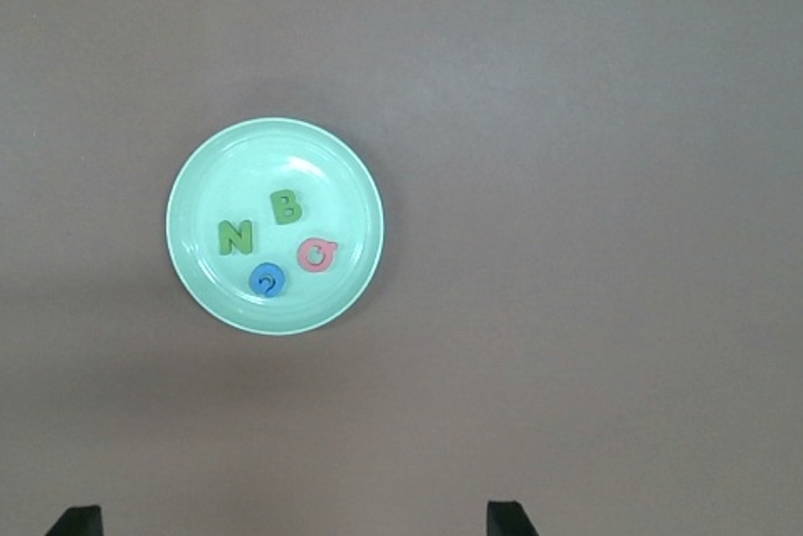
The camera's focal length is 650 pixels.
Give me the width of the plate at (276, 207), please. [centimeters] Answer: 19.8 centimeters
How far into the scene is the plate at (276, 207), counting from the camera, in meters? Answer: 0.611 meters
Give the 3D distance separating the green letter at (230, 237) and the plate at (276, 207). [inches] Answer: 2.0 inches
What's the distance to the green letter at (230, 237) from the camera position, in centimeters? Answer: 61.4 centimeters
